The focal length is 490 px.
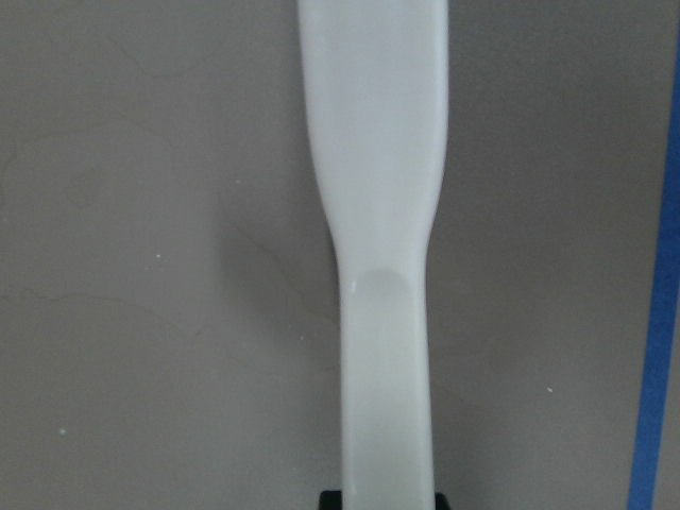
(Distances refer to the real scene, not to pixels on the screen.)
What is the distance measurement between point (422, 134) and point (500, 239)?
0.077 meters

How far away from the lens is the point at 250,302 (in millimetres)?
211

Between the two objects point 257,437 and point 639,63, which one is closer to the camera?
point 639,63

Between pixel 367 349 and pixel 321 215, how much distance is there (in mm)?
81

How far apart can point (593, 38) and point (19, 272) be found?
0.837ft

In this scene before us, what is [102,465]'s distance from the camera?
0.757ft

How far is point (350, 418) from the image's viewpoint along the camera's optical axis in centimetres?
13.4

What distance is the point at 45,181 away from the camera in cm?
21.1

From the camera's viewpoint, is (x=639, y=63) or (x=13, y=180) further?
(x=13, y=180)

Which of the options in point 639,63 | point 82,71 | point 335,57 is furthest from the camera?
point 82,71

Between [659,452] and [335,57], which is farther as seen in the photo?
[659,452]

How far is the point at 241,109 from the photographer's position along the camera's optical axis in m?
0.198

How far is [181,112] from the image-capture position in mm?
200

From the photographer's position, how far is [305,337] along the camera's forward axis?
8.29 inches

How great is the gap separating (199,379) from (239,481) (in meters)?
0.051

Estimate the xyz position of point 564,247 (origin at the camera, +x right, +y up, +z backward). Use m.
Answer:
(0.088, 0.003, -0.193)

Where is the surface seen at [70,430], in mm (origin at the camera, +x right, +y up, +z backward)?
(-127, -83, -229)

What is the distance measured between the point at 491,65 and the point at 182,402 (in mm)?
192

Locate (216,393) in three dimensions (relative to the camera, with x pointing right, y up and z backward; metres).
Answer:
(-0.056, -0.063, -0.219)

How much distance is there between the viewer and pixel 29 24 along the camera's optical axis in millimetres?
201

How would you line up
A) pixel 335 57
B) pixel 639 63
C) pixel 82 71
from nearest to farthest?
pixel 335 57
pixel 639 63
pixel 82 71

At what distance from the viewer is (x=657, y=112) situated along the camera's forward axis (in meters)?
0.182

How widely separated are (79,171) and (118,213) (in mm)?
24
